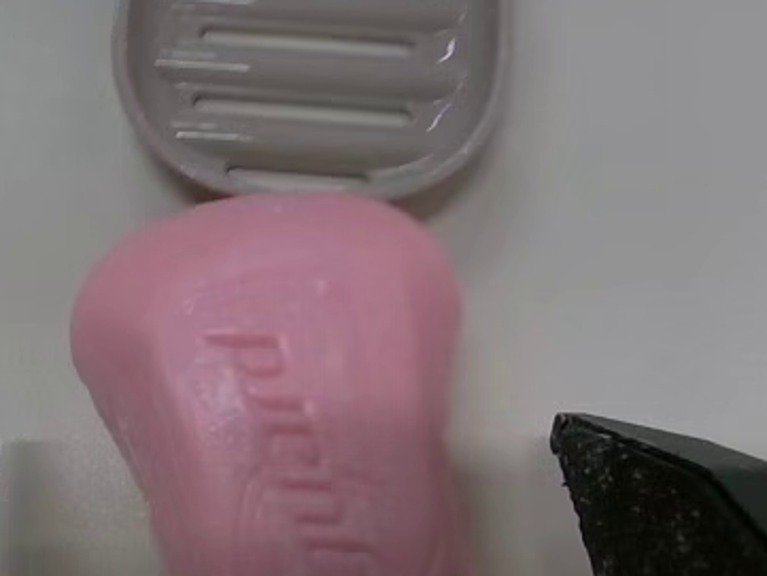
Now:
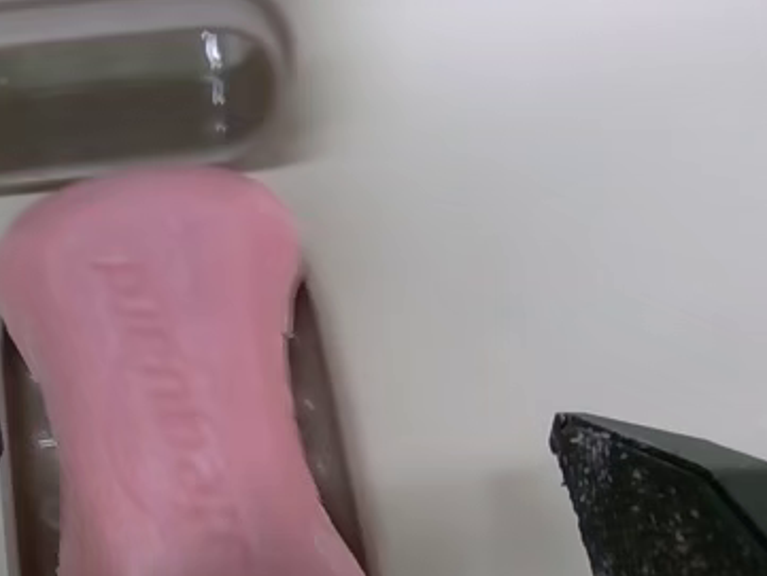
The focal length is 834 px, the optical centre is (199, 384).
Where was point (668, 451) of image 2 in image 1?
on the gripper
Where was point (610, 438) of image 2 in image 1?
on the gripper
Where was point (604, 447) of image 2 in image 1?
on the gripper
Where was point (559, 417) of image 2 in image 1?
on the gripper
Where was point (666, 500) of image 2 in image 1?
on the gripper
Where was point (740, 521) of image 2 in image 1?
on the gripper
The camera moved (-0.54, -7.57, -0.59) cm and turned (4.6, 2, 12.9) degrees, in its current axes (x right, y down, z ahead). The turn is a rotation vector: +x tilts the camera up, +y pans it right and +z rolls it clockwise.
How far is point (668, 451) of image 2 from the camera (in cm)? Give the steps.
Match in image 1: it moves with the camera, so can't triangulate
Estimated depth ≈ 7.9 cm
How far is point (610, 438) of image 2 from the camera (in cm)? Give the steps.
Match in image 1: it moves with the camera, so can't triangulate
Estimated depth ≈ 8.9 cm
